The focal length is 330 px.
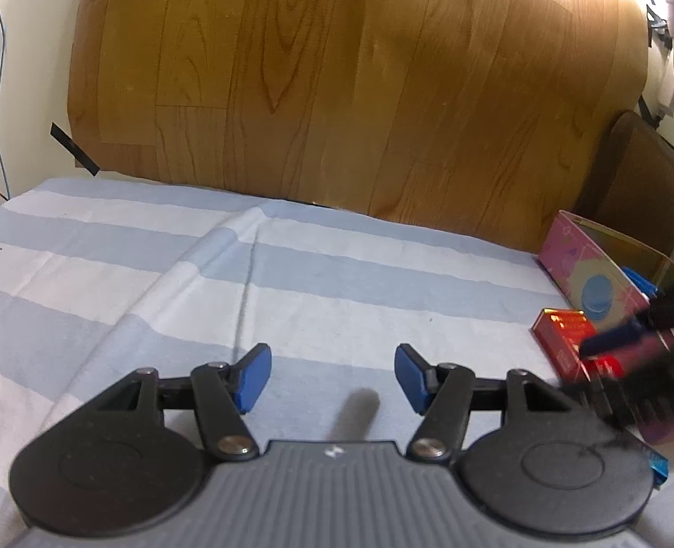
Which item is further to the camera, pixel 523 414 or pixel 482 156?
pixel 482 156

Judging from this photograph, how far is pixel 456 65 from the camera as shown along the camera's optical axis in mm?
267

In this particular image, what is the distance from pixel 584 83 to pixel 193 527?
1.597ft

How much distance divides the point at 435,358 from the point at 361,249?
0.130 metres

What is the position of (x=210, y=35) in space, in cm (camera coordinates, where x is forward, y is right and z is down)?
(24.2, -12.5, -23.7)

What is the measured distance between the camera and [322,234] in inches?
12.00

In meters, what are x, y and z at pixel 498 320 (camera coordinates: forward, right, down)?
(0.241, 0.132, 0.038)

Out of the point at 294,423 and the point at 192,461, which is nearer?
the point at 192,461

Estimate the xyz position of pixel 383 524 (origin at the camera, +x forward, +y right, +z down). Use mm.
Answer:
(41, 8, 41)

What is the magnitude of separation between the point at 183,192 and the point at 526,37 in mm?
426

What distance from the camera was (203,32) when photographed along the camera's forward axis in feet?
0.786

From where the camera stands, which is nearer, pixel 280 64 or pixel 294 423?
pixel 294 423

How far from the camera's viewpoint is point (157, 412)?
69mm

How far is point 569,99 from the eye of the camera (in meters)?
0.278

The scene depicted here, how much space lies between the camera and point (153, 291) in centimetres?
18.7

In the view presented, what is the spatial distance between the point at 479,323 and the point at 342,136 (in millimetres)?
224

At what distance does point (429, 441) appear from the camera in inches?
2.45

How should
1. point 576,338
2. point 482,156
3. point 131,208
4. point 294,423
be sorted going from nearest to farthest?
1. point 294,423
2. point 576,338
3. point 131,208
4. point 482,156

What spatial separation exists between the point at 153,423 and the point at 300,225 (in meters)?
0.266

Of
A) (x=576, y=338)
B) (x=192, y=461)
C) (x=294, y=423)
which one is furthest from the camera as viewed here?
(x=576, y=338)

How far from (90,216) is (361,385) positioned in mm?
298

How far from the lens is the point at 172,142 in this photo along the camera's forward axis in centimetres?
31.2

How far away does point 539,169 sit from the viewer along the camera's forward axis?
337 mm
